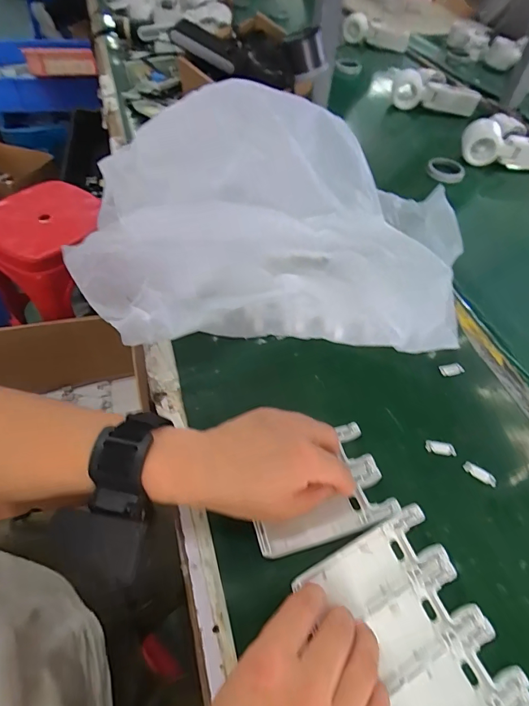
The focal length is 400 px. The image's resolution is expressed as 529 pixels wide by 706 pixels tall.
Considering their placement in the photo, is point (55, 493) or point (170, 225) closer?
point (55, 493)

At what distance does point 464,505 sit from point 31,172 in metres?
2.038

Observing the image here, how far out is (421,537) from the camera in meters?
0.289

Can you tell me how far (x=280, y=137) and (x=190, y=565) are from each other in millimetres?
413

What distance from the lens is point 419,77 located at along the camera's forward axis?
0.797 m

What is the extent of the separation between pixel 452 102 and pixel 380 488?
0.832m

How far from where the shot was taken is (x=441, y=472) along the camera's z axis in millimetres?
329

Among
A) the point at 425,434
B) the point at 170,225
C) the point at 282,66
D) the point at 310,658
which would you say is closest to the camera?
the point at 310,658

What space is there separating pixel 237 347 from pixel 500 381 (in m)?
0.262

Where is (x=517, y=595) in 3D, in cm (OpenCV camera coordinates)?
(17.8, 17.0, 28.1)

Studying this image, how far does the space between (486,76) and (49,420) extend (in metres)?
1.292

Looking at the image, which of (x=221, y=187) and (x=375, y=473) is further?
(x=221, y=187)

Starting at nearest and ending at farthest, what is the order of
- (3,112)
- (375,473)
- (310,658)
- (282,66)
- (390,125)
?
(310,658) < (375,473) < (282,66) < (390,125) < (3,112)

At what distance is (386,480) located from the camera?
1.042ft

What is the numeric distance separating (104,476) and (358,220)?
0.350 m

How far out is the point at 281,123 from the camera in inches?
16.92

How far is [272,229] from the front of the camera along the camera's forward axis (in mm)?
427

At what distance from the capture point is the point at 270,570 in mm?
287

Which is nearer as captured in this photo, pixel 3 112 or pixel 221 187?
pixel 221 187

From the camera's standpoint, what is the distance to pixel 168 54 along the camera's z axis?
0.783 meters

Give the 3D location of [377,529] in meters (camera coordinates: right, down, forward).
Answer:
(0.080, 0.124, 0.283)

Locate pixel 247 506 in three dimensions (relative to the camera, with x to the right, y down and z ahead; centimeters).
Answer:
(-1.1, 9.8, 25.8)

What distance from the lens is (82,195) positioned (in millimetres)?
1058
